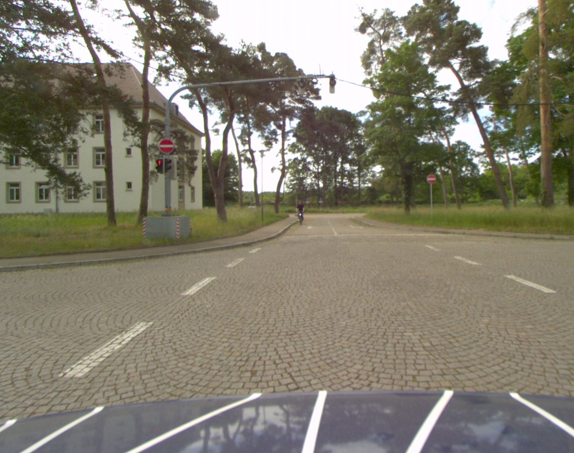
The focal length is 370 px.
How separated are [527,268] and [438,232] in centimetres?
1167

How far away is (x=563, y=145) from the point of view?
84.9 feet

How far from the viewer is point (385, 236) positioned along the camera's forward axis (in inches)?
731

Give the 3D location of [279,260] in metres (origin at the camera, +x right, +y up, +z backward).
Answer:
(-0.12, -0.98, -11.15)

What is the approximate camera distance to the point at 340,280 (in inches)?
318

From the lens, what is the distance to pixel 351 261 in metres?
10.6

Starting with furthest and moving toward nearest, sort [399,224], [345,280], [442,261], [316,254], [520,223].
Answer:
1. [399,224]
2. [520,223]
3. [316,254]
4. [442,261]
5. [345,280]

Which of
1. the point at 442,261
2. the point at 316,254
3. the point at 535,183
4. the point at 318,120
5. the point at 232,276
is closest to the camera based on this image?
the point at 232,276

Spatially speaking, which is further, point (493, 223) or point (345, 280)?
point (493, 223)

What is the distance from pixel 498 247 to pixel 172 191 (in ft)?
125

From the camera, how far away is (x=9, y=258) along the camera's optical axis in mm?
12156

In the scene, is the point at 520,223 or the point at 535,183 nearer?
the point at 520,223

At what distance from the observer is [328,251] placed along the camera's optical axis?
42.4 feet

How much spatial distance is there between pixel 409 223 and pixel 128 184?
1144 inches

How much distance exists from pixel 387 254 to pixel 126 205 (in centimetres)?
3431

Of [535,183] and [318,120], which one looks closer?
[535,183]

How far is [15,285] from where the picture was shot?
29.3 ft

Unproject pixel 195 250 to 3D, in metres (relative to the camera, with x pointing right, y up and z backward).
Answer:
(-3.31, -0.84, -14.44)

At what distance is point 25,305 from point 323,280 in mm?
5377

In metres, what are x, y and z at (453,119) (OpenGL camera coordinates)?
(12.46, 7.96, -26.07)

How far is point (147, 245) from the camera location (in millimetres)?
14412

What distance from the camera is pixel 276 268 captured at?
9786 millimetres

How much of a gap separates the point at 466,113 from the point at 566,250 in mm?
17291
